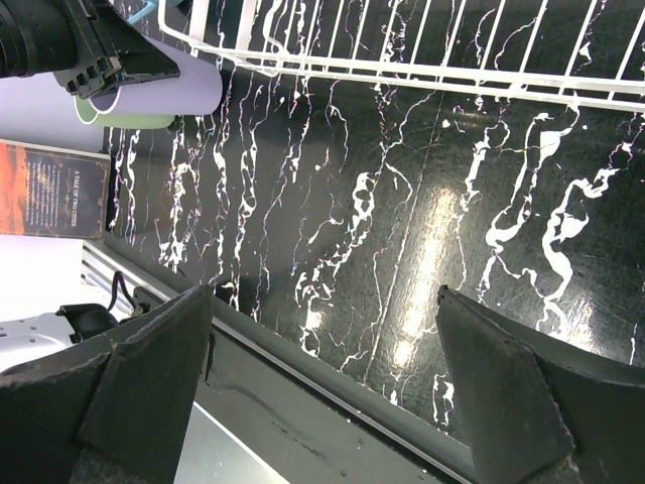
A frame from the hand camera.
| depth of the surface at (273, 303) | 46 centimeters. |
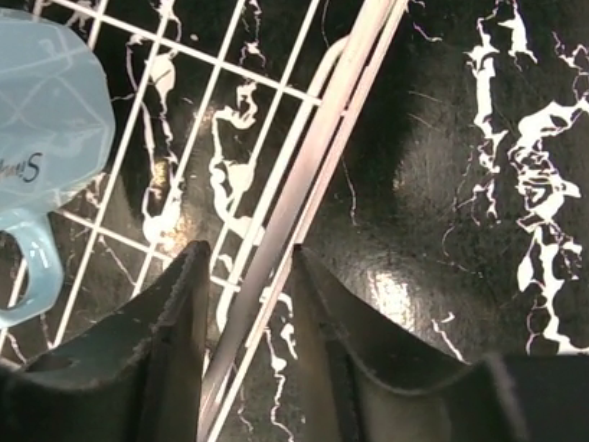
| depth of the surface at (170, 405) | 8 centimeters. |
